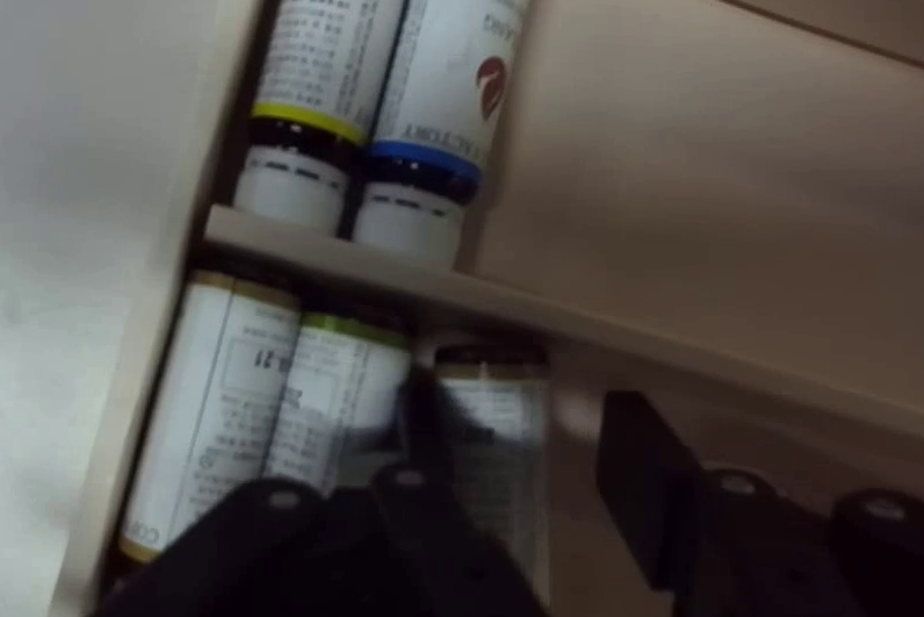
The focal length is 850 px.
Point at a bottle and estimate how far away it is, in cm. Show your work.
Pixel: (419, 159)
Edges: (390, 69), (503, 99)
Size in pixels = √((503 − 390)² + (99 − 69)²) = 117 px
Actual size ≈ 2.2 cm
Distance from the camera = focal length × actual size / size in pixels = 850 × 2.2 / 117 = 16.0 cm
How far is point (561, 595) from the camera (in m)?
0.187
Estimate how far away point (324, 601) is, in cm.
11.9
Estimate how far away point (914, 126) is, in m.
0.195
